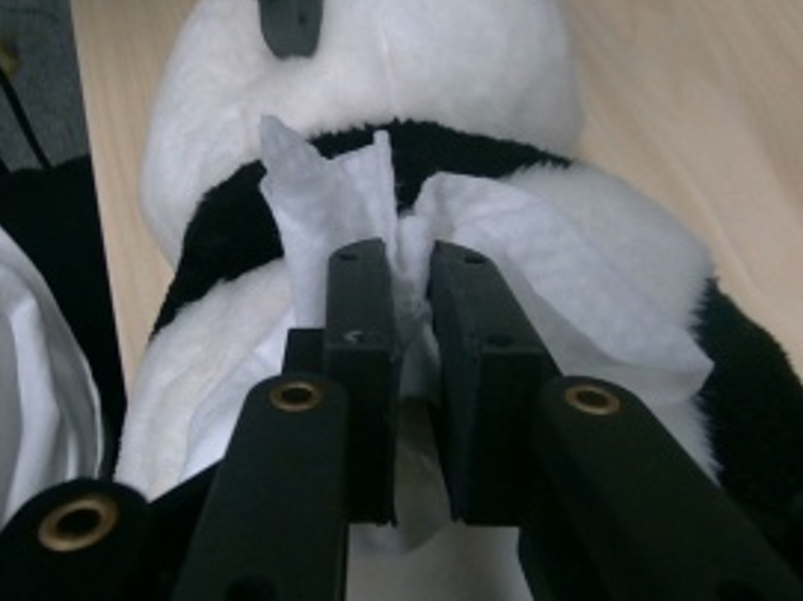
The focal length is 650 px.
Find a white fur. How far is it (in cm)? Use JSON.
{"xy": [442, 39], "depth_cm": 16.9}
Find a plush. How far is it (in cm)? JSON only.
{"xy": [425, 105], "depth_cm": 16.8}
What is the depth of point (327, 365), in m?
0.075
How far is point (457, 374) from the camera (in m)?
0.080
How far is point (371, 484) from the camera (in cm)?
7.5
